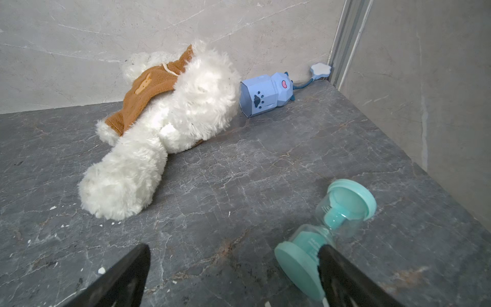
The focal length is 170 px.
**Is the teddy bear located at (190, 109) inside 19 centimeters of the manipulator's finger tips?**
yes

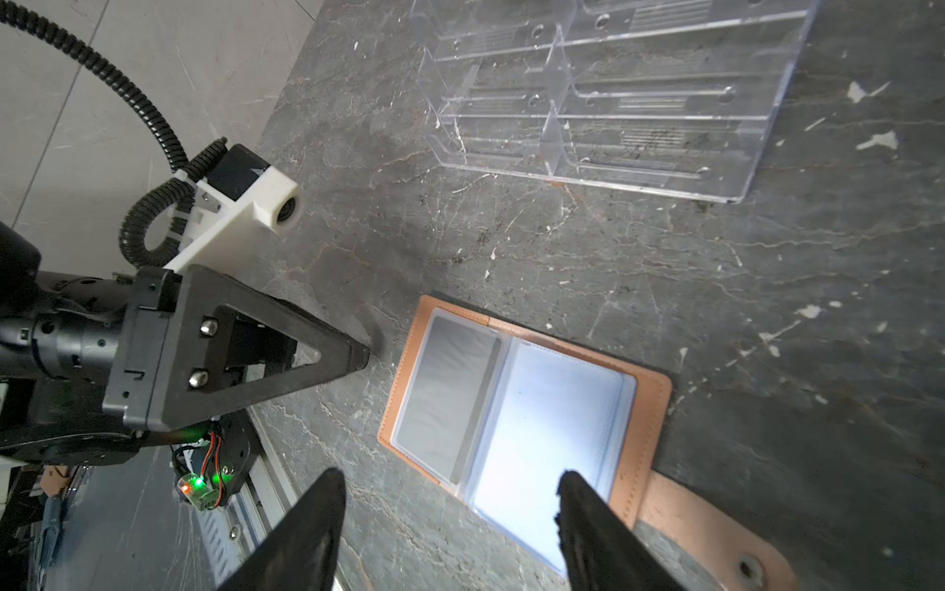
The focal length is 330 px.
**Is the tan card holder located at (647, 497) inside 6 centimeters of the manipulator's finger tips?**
no

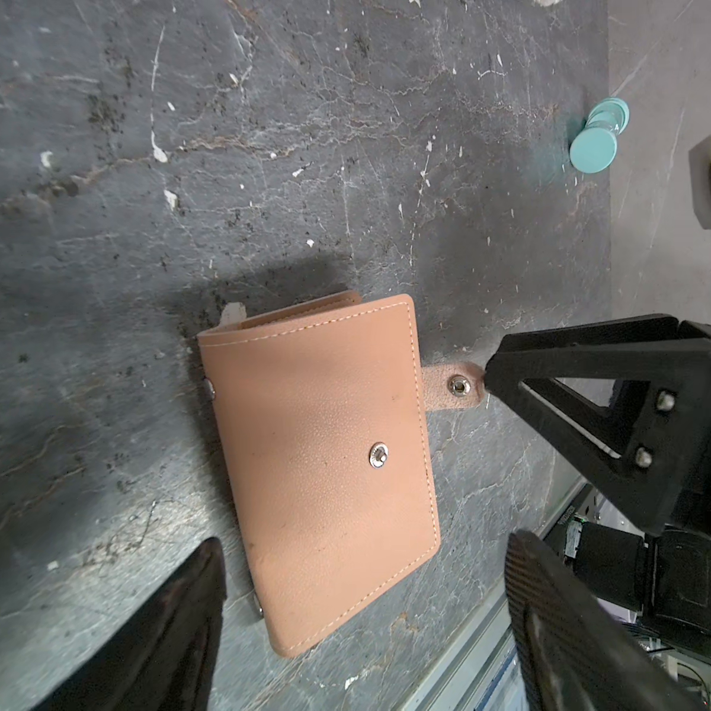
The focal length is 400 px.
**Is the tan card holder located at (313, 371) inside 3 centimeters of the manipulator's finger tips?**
no

